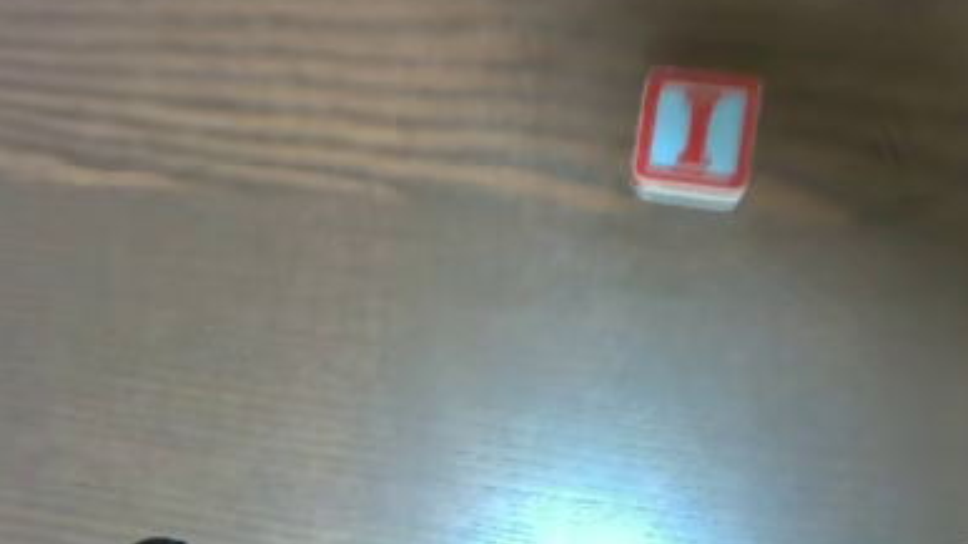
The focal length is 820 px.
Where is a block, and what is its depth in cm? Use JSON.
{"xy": [698, 104], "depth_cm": 21.3}
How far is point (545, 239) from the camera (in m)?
0.252
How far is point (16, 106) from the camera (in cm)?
28.6
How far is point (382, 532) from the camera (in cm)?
26.1
